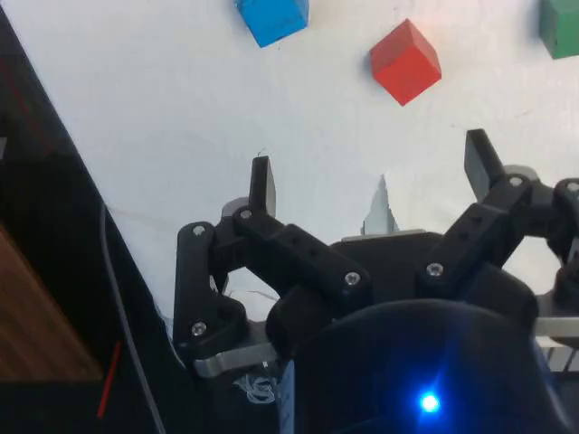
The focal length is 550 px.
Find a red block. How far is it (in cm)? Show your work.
Position in the image: (404, 61)
Opposite edges: (382, 38), (425, 88)
Size in the image = √((425 − 382)² + (88 − 38)²) = 66 px
Actual size ≈ 6.8 cm
Distance = focal length × actual size / size in the image = 550 × 6.8 / 66 = 56.7 cm
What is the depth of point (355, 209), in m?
0.73
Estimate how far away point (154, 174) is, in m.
0.70
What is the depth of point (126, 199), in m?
0.74
